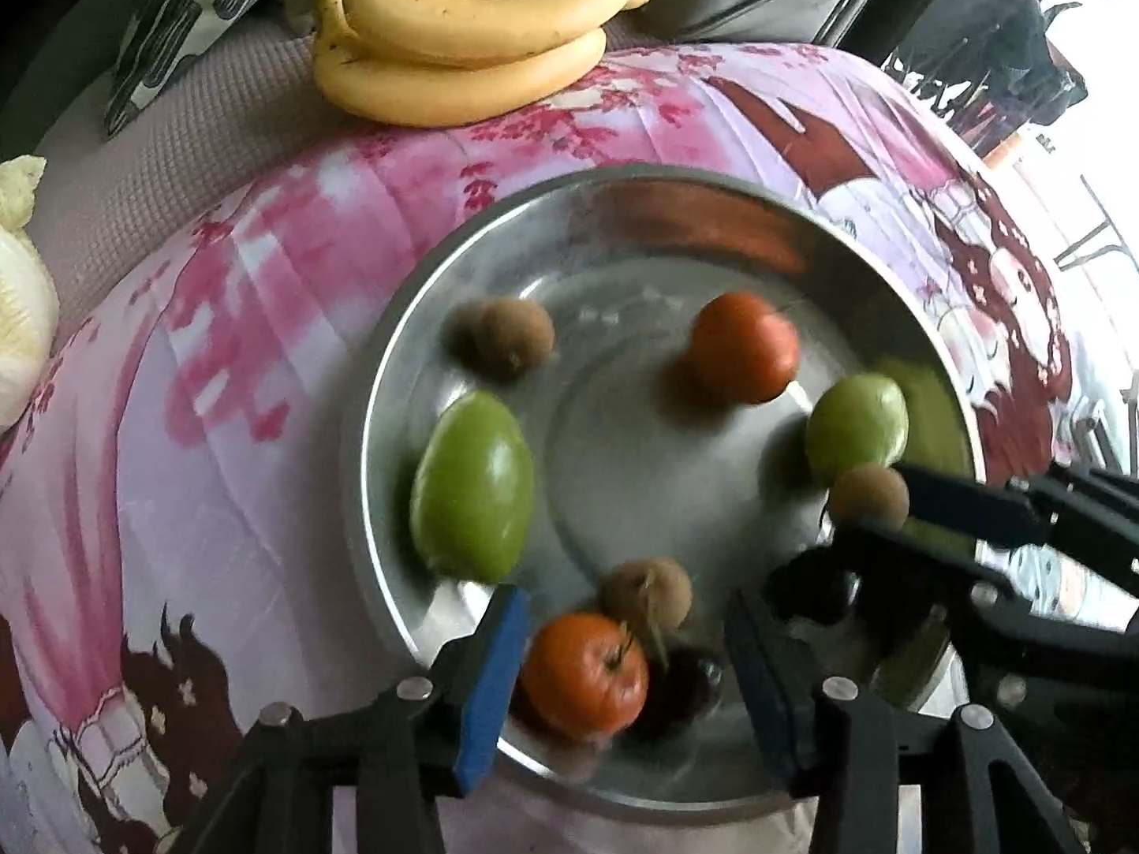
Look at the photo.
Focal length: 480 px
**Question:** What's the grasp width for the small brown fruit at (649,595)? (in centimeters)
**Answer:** ~2.8cm.

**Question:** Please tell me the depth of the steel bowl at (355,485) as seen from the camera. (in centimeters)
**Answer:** ~12.2cm.

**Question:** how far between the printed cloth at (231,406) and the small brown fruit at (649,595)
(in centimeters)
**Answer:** ~16.9cm.

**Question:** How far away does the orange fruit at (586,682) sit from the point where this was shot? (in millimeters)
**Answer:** ~125mm.

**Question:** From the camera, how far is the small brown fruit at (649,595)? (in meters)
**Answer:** ~0.142m.

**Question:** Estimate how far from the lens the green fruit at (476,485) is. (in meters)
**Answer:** ~0.129m.

